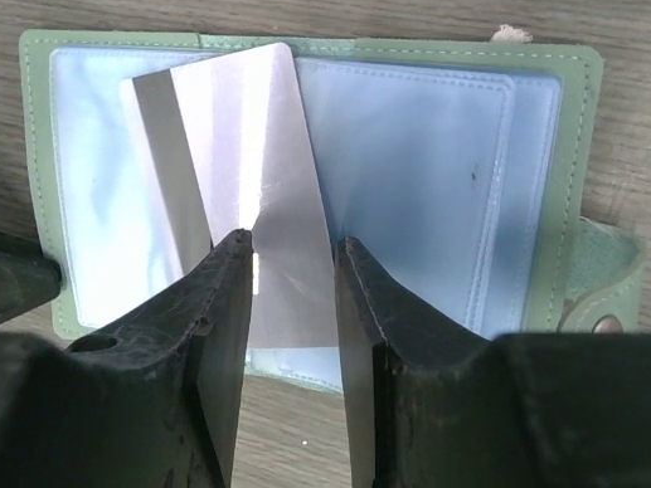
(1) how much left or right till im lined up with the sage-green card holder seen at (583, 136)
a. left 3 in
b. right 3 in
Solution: b
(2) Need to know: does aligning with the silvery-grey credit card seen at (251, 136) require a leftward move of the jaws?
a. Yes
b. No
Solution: a
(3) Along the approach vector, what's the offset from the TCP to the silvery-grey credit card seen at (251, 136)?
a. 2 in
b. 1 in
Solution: b
